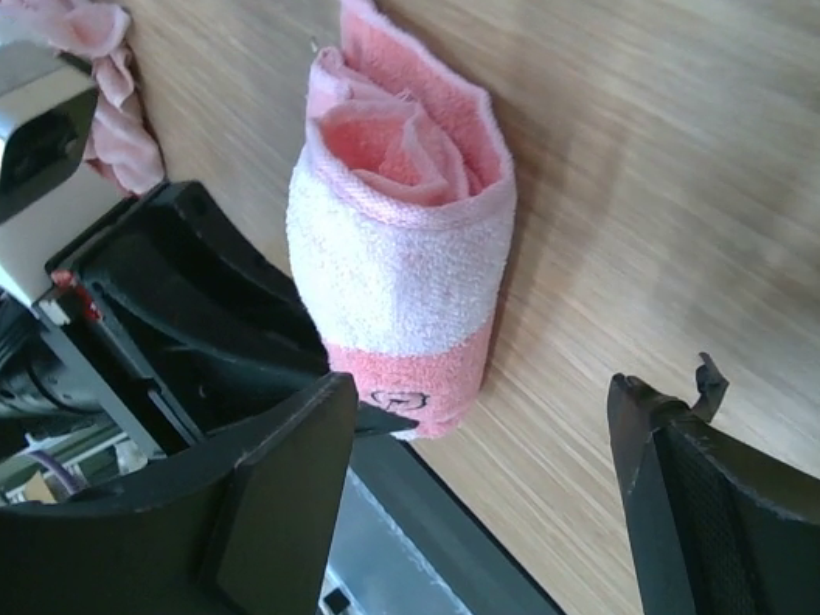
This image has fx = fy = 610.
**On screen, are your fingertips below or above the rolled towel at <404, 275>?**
below

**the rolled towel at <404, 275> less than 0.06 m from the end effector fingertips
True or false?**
true

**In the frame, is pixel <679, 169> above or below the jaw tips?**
above

